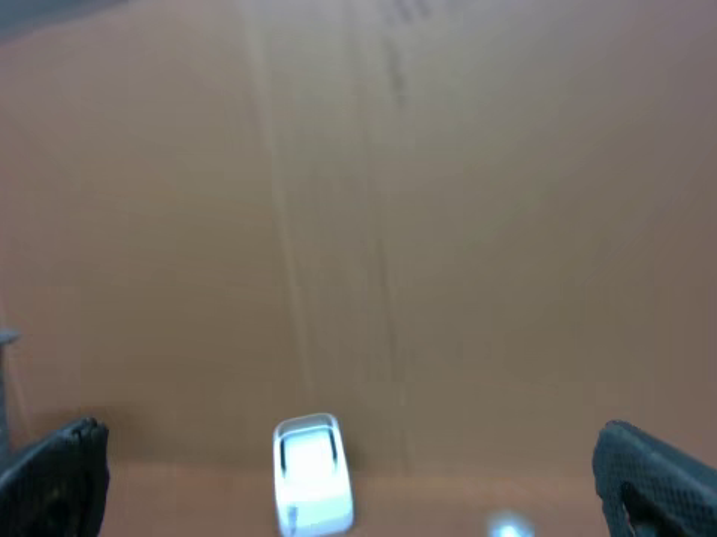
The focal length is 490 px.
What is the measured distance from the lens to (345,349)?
0.700 m

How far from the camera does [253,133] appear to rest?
2.266ft

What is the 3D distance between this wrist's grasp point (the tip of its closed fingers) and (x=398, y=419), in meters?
0.627

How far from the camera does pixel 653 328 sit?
0.568 m

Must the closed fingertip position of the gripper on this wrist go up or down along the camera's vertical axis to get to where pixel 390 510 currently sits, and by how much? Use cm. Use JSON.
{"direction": "down", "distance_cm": 27.1}

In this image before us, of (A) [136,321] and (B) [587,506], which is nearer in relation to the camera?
(B) [587,506]

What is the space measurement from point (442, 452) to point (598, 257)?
13.25 inches

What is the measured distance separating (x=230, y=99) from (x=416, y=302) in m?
0.390

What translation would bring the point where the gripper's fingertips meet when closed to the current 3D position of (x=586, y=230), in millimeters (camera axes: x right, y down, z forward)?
(271, -80, 478)

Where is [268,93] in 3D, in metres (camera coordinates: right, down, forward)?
(-0.125, -0.244, 0.672)

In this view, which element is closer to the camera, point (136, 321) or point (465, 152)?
point (465, 152)

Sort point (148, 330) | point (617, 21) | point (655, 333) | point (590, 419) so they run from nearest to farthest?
point (617, 21) < point (655, 333) < point (590, 419) < point (148, 330)

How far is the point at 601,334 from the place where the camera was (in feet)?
1.928

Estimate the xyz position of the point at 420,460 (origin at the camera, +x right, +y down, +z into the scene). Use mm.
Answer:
(89, 274, 691)

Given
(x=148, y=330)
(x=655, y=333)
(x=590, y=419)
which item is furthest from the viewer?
(x=148, y=330)

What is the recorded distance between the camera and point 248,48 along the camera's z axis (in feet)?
2.202

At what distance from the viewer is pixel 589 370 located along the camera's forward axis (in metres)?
0.599

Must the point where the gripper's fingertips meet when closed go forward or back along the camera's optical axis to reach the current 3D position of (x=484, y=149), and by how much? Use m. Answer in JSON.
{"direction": "forward", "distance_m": 0.500}

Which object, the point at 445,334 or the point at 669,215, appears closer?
the point at 669,215

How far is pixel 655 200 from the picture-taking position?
0.545 metres

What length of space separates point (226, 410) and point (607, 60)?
720 mm

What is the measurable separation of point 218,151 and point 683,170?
599 millimetres

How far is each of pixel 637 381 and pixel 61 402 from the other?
96.1 centimetres

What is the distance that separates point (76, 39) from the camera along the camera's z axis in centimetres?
76.1

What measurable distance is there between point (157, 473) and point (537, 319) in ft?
2.125

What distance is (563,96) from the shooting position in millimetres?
557

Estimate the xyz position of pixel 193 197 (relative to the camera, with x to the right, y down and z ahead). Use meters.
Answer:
(-0.251, -0.108, 0.739)
